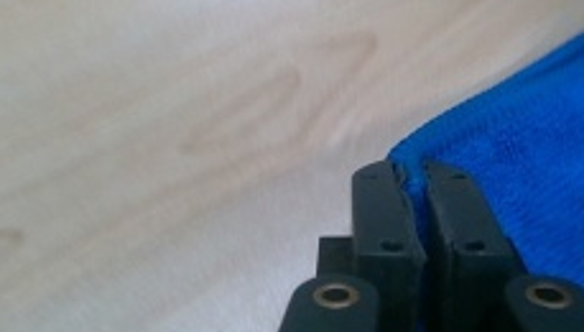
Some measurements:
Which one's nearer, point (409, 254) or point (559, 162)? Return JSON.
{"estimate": "point (409, 254)"}
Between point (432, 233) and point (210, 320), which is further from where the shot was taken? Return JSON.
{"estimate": "point (210, 320)"}
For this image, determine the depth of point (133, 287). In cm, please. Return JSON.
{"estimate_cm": 11.7}
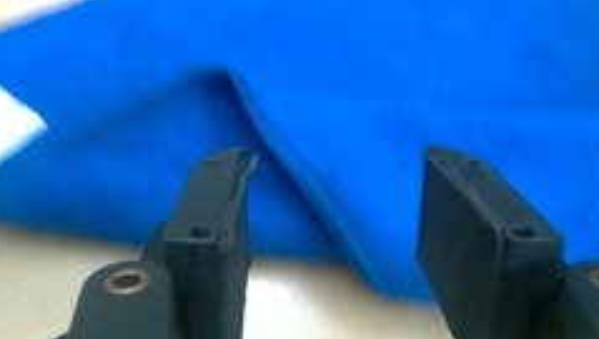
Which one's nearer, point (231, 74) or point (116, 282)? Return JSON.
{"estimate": "point (116, 282)"}
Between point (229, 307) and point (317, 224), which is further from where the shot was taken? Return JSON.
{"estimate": "point (317, 224)"}
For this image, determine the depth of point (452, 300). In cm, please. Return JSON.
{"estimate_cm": 8.9}
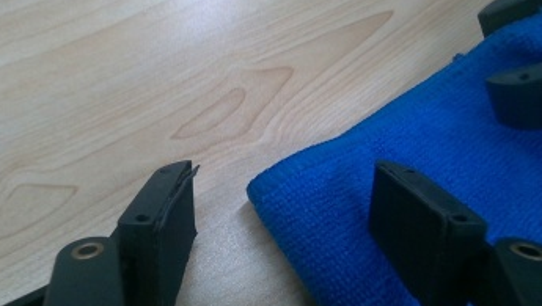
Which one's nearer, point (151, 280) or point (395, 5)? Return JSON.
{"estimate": "point (151, 280)"}
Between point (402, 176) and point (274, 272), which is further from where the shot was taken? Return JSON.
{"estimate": "point (274, 272)"}
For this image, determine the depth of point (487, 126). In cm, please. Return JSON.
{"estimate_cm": 13.0}
